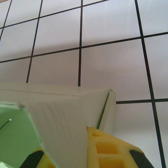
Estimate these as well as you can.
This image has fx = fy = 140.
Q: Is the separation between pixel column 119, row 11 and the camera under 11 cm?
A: no
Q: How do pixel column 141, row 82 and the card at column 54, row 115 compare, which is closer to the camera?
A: It's the card at column 54, row 115.
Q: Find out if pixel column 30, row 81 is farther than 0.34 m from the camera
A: no
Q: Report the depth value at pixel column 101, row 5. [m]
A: Roughly 0.263 m.
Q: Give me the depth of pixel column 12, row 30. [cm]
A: Estimated at 31.6 cm.
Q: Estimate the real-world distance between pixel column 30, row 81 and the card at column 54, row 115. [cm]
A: I'd say 20.7 cm.
